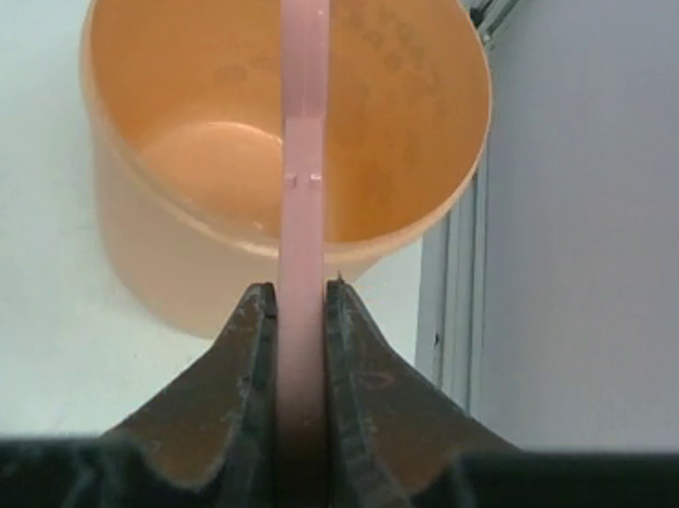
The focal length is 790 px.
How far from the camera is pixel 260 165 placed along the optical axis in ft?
2.219

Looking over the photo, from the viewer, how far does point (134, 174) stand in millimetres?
383

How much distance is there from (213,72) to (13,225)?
7.81 inches

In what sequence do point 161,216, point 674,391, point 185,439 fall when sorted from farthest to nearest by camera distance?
point 674,391 → point 161,216 → point 185,439

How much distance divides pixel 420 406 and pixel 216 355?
0.096 ft

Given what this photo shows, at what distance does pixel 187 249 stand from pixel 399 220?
188mm

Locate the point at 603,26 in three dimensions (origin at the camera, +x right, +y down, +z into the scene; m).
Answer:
(0.215, -0.188, 0.641)

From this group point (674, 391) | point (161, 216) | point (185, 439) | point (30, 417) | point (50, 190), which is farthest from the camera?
point (50, 190)

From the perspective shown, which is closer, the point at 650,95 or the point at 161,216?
the point at 161,216

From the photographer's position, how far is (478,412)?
2.297 feet

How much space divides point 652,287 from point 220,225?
0.305m

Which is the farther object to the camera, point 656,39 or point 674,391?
point 656,39

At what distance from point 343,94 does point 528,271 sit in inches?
8.98

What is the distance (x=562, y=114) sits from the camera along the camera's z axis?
68.0 centimetres

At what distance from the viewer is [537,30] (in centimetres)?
75.4

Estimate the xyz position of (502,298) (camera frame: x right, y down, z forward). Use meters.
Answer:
(0.146, 0.039, 0.722)

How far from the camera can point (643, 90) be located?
572 mm

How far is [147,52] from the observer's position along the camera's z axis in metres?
0.540

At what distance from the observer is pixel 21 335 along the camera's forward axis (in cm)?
56.9

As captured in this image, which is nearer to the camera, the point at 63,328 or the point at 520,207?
the point at 63,328

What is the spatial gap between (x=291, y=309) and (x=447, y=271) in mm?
602

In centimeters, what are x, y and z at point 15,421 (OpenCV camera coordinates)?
(-22.9, 11.7, 54.8)

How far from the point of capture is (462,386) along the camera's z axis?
685mm
